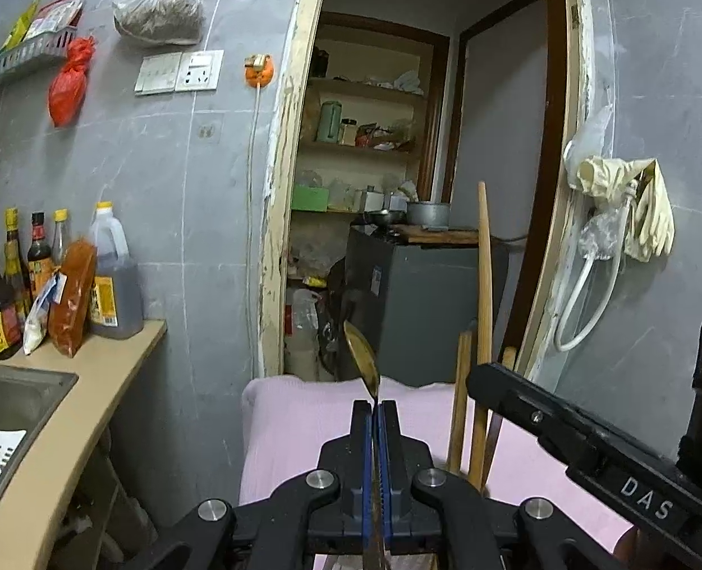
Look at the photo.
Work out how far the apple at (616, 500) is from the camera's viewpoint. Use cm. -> The camera can't see the apple from here.
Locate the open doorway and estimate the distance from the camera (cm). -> (423, 185), 184cm
